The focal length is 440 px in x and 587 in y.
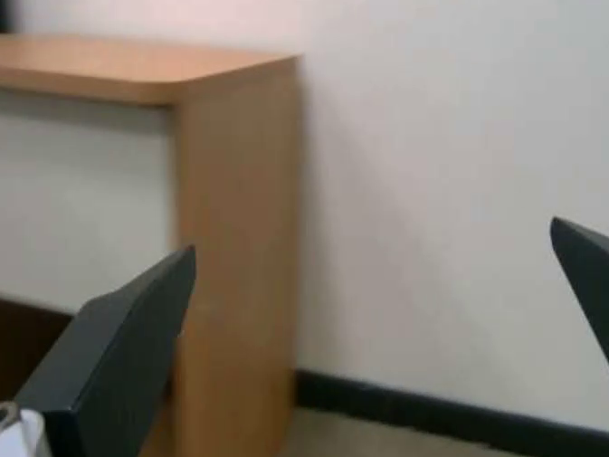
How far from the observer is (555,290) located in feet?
1.990

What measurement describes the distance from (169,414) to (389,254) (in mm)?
359

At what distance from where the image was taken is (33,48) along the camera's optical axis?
0.512m

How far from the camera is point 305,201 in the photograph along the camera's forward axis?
67.9 centimetres

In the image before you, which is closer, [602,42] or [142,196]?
[142,196]

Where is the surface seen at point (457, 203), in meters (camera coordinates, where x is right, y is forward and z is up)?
(0.220, 0.616, 0.027)

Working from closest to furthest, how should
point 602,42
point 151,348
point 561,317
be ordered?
point 151,348, point 602,42, point 561,317

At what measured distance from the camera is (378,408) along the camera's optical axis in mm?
727

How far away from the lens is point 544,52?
53.9 cm

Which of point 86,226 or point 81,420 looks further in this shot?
point 86,226

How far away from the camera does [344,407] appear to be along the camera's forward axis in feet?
2.442

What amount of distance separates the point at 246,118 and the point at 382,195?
0.265 meters

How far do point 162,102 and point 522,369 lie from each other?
1.926ft

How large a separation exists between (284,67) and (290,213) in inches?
6.23

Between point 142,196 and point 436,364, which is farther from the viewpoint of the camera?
point 436,364

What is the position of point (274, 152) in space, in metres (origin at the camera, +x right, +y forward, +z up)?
(-0.036, 0.542, 0.070)

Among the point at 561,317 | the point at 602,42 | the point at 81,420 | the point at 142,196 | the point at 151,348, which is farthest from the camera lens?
the point at 561,317

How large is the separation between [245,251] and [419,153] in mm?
280

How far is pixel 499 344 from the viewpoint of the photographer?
2.128ft

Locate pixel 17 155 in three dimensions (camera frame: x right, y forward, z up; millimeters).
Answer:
(-239, 385, 47)

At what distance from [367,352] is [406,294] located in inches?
4.00

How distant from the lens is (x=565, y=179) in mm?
568

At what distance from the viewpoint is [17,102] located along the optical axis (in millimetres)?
370
